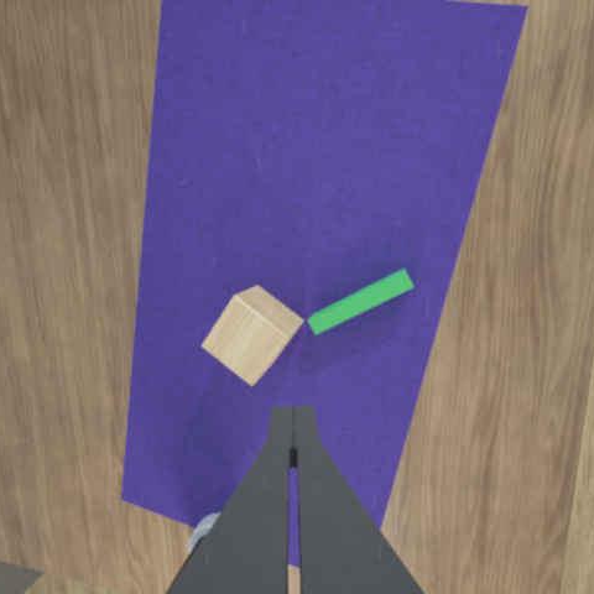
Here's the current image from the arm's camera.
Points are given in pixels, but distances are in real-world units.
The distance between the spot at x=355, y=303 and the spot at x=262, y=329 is 9cm.
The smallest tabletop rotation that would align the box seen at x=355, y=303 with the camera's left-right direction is 30°.
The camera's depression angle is 72°.
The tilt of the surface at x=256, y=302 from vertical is 0°.
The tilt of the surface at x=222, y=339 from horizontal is 0°.
